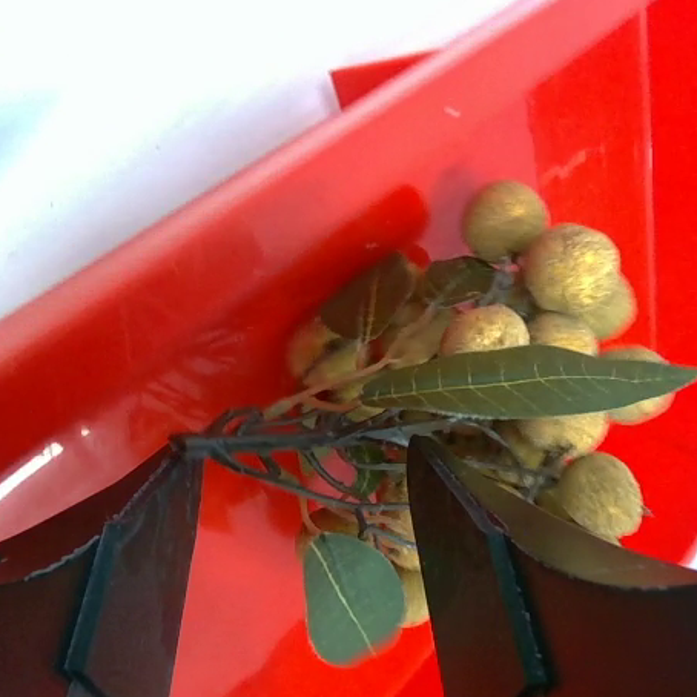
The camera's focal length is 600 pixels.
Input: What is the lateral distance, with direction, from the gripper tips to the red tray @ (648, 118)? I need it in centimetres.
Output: The lateral move that lines the hand up with the red tray is 17.9 cm right.
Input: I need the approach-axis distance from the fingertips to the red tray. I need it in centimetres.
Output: The along-axis distance from the fingertips to the red tray works out to 21.6 cm.
